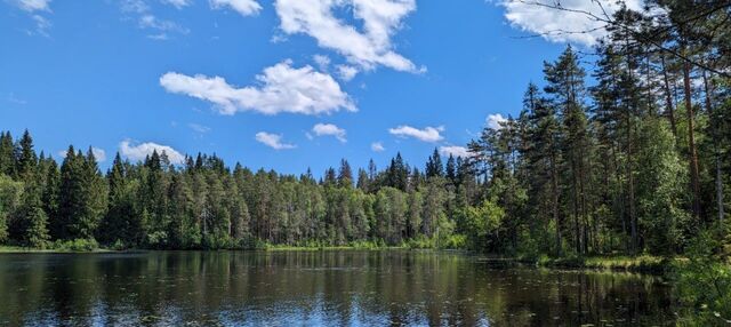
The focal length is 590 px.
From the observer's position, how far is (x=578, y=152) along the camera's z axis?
48312 mm

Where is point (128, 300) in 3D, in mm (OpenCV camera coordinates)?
(-11297, 6506, 28109)

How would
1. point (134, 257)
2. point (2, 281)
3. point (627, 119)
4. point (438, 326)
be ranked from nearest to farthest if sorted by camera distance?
point (438, 326)
point (2, 281)
point (627, 119)
point (134, 257)

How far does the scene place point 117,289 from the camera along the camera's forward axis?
32.8 meters

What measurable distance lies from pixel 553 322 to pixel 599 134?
121 feet

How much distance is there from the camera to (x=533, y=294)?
28406 mm

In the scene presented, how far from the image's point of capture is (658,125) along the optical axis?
40.4 m

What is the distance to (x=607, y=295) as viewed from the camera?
26.8 meters

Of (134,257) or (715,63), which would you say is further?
(134,257)

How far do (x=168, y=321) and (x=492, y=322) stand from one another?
1171 cm

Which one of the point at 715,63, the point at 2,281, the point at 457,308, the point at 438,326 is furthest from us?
the point at 2,281

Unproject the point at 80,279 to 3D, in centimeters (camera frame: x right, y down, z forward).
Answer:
(-1913, 778, 3959)

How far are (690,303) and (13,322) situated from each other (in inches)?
925

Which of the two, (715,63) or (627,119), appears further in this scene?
(627,119)

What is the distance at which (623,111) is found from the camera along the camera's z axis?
4372 cm

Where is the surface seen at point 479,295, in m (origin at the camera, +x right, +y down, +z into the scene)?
(5.51, 6.40, 28.59)

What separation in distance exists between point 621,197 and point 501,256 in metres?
25.0

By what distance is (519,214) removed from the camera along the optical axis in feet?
216

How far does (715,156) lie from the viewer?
31859 millimetres

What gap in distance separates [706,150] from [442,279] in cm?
1738

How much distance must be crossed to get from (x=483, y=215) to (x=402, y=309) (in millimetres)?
53888

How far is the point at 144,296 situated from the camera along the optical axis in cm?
2950
